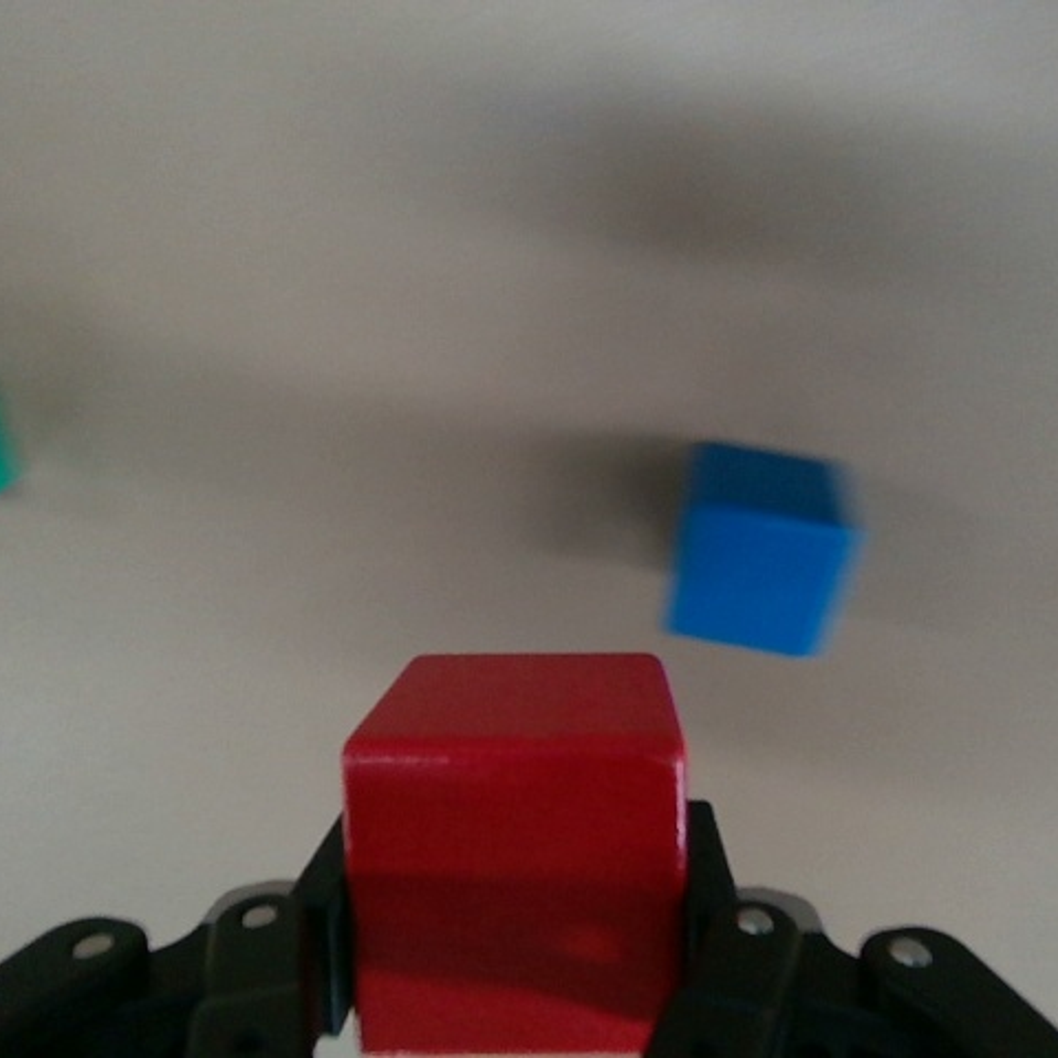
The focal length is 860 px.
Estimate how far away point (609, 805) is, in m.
0.127
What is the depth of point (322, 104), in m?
0.258
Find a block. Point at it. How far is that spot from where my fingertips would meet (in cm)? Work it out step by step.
Where the fingertips would meet: at (535, 843), depth: about 16.4 cm
Block: at (514, 816), depth: about 12.7 cm
Ahead = object depth - fingertip depth = 12.7 - 16.4 = -3.7 cm
Right of the fingertips: about -0.1 cm
Down from the fingertips: about -1.7 cm
Total distance = sqrt(ahead^2 + right^2 + down^2) = sqrt((-3.7)^2 + (-0.1)^2 + (-1.7)^2) = 4.1 cm
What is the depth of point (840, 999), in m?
0.105
